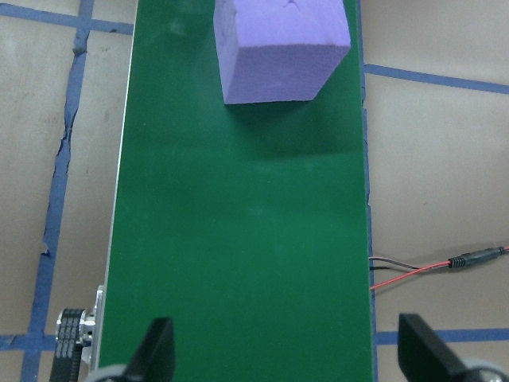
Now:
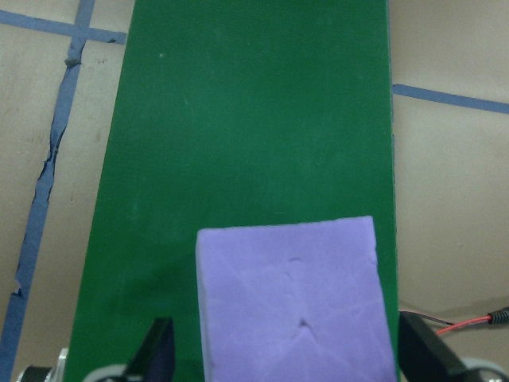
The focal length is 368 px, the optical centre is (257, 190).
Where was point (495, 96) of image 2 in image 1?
[455, 73]
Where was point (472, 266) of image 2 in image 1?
[434, 220]
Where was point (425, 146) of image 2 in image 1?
[394, 118]
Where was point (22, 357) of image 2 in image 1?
[56, 305]
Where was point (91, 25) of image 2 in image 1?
[93, 17]
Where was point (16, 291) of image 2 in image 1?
[44, 252]
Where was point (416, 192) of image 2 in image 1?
[386, 159]
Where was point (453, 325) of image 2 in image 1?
[418, 269]
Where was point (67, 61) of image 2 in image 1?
[74, 50]
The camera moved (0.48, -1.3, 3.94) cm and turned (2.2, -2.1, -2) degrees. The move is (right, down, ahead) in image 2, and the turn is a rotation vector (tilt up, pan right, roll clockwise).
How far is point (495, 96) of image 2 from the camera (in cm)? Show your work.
Match in image 1: (455, 73)
Lens distortion: small
With the camera's turn undone = (455, 73) rotated by (-2.2, 2.1, 2) degrees = (474, 93)
Shift in x = 474 - 495 = -21 px
Pixels from centre = 474 - 257 = 217 px
Depth = (focal length * move right - pixels from centre * move ahead) / shift = (368 * 0.48 - 217 * 3.94) / (-21) = (176.64 - 854.98) / (-21) = -678.34 / (-21) = 32.3 cm
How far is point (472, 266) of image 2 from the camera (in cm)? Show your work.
Match in image 1: (434, 220)
Lens distortion: small
With the camera's turn undone = (434, 220) rotated by (-2.2, 2.1, 2) degrees = (450, 242)
Shift in y = 242 - 266 = -24 px
Pixels from centre = 242 - 190 = 52 px
Depth = (focal length * move down - pixels from centre * move ahead) / shift = (368 * (-1.3) - 52 * 3.94) / (-24) = (-478.4 - 204.88) / (-24) = -683.28 / (-24) = 28.5 cm
